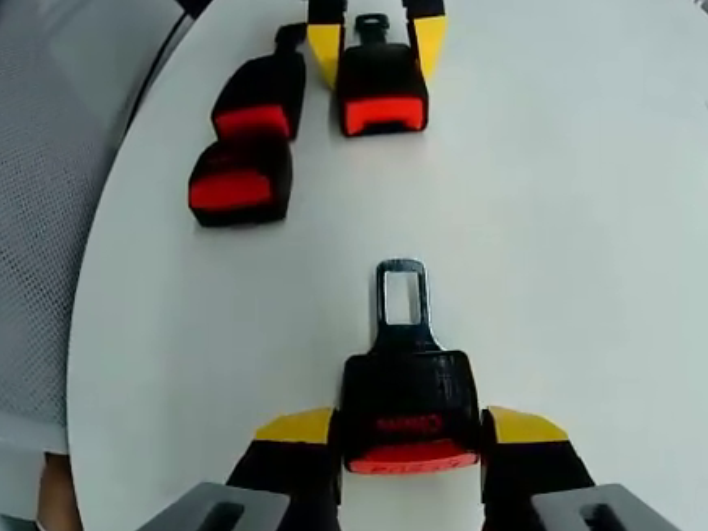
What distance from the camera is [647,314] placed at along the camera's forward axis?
0.453 ft

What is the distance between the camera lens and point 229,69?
253 millimetres

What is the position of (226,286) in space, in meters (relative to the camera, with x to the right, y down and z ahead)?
(-0.065, 0.010, 0.168)

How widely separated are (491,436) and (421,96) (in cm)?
16.5

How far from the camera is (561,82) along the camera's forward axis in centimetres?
21.8

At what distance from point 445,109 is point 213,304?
18.5cm

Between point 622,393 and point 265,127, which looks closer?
point 622,393

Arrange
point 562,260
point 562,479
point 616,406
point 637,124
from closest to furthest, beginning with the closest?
1. point 562,479
2. point 616,406
3. point 562,260
4. point 637,124

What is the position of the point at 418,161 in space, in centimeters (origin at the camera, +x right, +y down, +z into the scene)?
(3.6, -6.0, 18.9)

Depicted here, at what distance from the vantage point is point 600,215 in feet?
0.544

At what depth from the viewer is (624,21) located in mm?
280

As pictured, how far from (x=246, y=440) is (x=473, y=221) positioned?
0.155 meters

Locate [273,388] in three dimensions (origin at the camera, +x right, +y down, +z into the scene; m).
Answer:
(-0.037, 0.055, 0.145)

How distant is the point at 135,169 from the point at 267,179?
14.2cm

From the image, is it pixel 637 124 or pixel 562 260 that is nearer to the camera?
pixel 562 260

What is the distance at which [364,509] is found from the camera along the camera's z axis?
4.70 inches

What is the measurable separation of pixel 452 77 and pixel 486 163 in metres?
0.089

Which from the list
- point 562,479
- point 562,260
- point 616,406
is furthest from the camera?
point 562,260

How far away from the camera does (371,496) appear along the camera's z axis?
122 millimetres

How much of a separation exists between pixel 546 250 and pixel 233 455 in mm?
185

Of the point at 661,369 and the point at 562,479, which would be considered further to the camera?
the point at 661,369

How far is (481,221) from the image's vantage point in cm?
17.0

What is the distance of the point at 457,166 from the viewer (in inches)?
7.31
